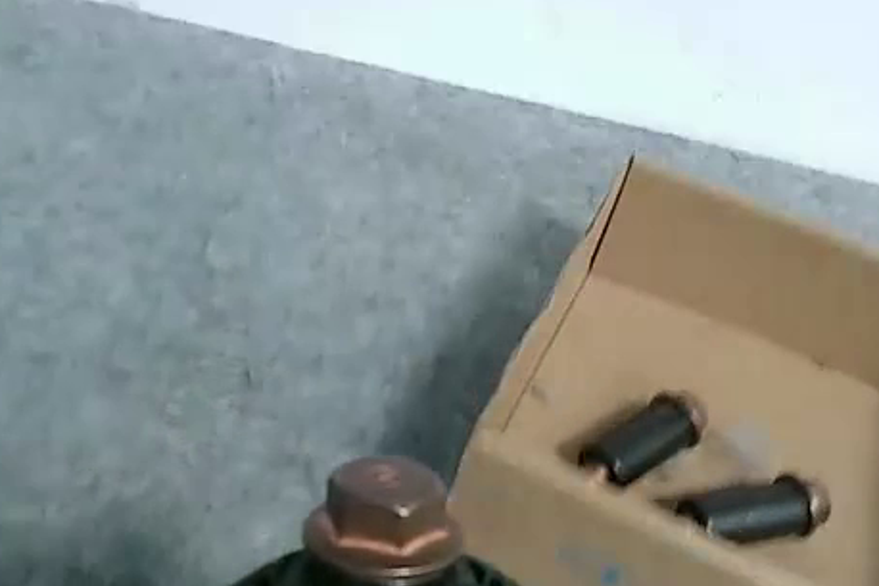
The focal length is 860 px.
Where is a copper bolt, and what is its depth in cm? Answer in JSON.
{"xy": [382, 525], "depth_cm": 11.1}
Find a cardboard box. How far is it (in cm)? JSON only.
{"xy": [847, 369], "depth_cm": 31.7}
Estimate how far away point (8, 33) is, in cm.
39.3
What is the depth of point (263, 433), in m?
0.26
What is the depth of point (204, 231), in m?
0.32
